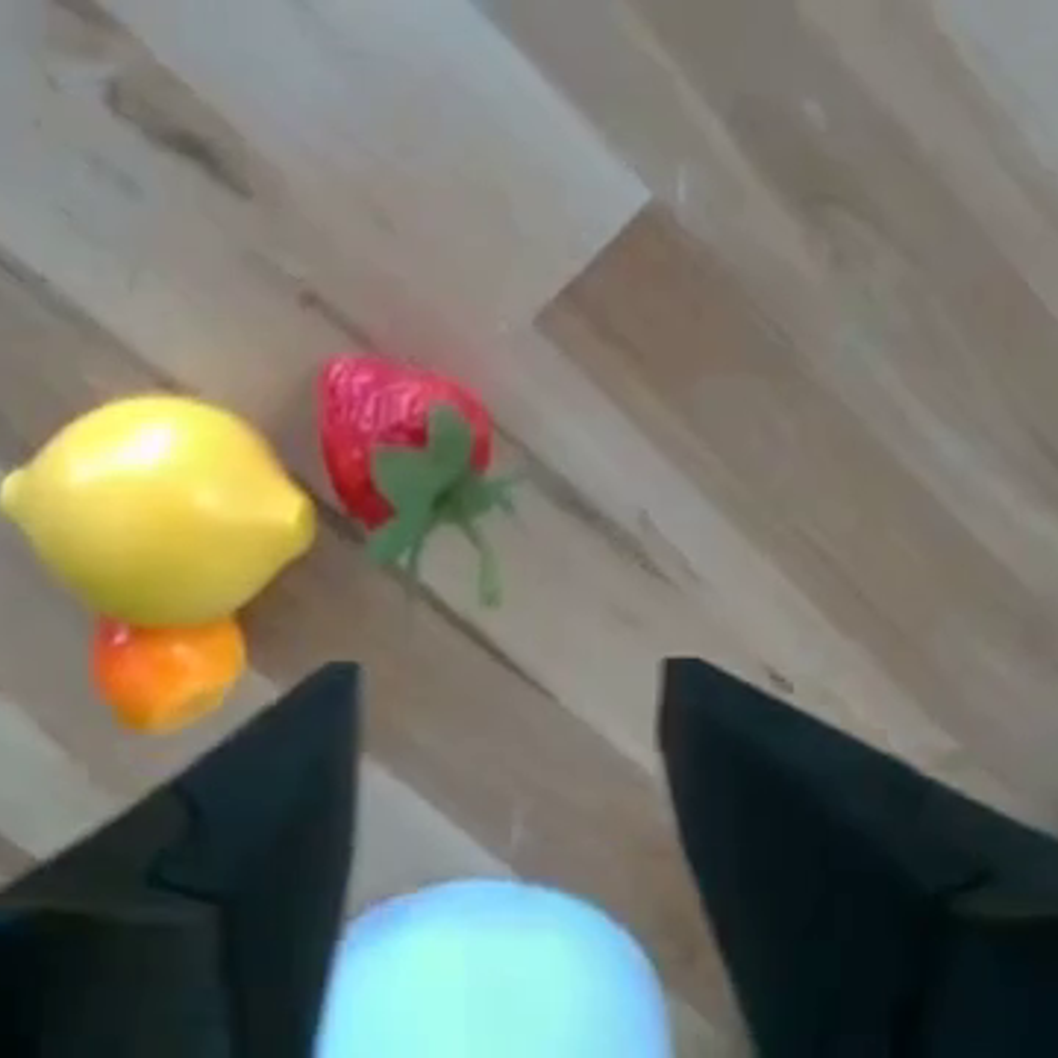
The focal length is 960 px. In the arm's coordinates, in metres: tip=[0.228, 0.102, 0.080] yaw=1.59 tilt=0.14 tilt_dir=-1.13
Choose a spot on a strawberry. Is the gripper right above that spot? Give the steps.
Strawberry: pixel (404, 442)
Going straight down, the gripper lands at: (553, 441)
Error right in the image ≈ -0.026 m
Error up in the image ≈ 0.008 m
Image right, in the arm's axes = (cos(yaw), sin(yaw)) = (cos(1.59), sin(1.59)) = (-0.019, 1.000)
Image up, in the arm's axes = (-sin(yaw), cos(yaw)) = (-1.000, -0.019)
Move = error right * image right + error up * image up = -0.026 * (-0.019, 1.000) + 0.008 * (-1.000, -0.019) = (-0.008, -0.026) m
Target = tip + move = (0.228, 0.102) + (-0.008, -0.026) = (0.220, 0.076) m
Distance to move = sqrt((-0.008)^2 + (-0.026)^2) = 0.027 m
Lined up (within 0.02 m)? 0.027 >= 0.02, so no
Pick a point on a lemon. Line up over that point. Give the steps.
Lemon: pixel (160, 506)
Going straight down, the gripper lands at: (553, 441)
Error right in the image ≈ -0.068 m
Error up in the image ≈ -0.003 m
Image right, in the arm's axes = (cos(yaw), sin(yaw)) = (cos(1.59), sin(1.59)) = (-0.019, 1.000)
Image up, in the arm's axes = (-sin(yaw), cos(yaw)) = (-1.000, -0.019)
Move = error right * image right + error up * image up = -0.068 * (-0.019, 1.000) + (-0.003) * (-1.000, -0.019) = (0.004, -0.068) m
Target = tip + move = (0.228, 0.102) + (0.004, -0.068) = (0.232, 0.034) m
Distance to move = sqrt(0.004^2 + (-0.068)^2) = 0.068 m
Lined up before the move (within 0.02 m)? 0.068 >= 0.02, so no
